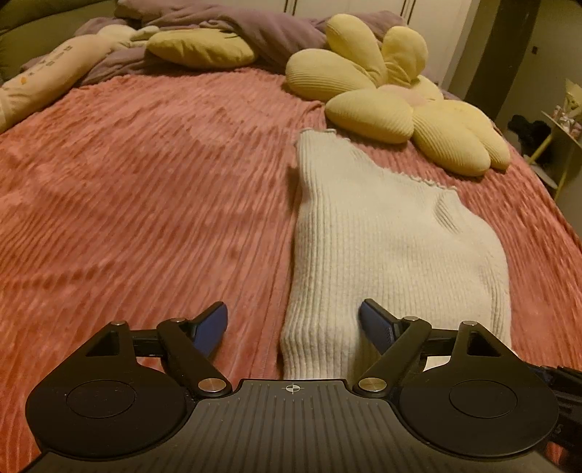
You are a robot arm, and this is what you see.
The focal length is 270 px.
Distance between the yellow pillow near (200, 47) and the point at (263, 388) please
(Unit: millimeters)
678 millimeters
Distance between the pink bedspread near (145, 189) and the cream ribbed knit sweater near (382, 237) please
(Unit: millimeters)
240 millimeters
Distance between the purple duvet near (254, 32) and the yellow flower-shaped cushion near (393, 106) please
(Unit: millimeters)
416 millimeters
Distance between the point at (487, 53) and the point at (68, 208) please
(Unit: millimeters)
4187 millimeters
